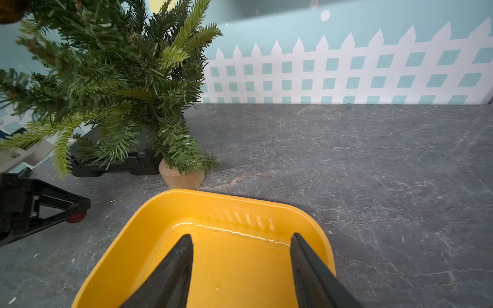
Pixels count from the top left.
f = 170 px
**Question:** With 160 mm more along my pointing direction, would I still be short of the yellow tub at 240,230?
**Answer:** No

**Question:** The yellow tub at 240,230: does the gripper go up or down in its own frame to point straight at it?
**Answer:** Down

